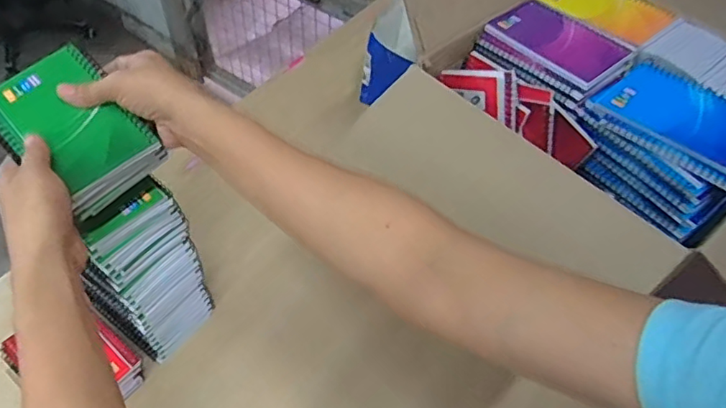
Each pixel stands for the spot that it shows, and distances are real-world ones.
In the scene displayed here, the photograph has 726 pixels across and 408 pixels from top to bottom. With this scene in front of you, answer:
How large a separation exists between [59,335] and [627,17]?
26.25 inches

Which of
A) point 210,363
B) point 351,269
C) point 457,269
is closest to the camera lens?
point 457,269

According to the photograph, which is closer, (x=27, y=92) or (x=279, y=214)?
(x=279, y=214)

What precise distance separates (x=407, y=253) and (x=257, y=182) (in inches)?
4.86

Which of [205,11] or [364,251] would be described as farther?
[205,11]

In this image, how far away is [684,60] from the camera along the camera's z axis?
0.651 m

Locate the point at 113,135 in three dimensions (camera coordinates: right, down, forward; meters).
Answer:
(-0.203, -0.056, 0.426)

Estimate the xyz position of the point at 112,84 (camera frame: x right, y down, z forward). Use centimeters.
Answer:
(-19.7, -9.4, 41.5)

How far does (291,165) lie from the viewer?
0.386 metres

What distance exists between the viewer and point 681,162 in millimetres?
522

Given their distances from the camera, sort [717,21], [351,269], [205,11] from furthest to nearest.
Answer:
[205,11] → [717,21] → [351,269]

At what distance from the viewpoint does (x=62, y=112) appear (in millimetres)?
432

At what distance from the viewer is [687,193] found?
0.528 m

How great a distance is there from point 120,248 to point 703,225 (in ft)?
1.804

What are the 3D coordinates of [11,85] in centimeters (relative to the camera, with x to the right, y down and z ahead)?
(-29.4, -9.9, 43.5)

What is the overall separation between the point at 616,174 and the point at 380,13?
18.44 inches

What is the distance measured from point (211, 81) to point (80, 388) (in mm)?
2418

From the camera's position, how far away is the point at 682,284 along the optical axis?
0.450m

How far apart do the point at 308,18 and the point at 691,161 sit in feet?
5.213

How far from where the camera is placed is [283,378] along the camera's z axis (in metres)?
0.645

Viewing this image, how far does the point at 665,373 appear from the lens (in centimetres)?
25.4

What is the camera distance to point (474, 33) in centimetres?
62.8

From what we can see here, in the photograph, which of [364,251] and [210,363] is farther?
[210,363]
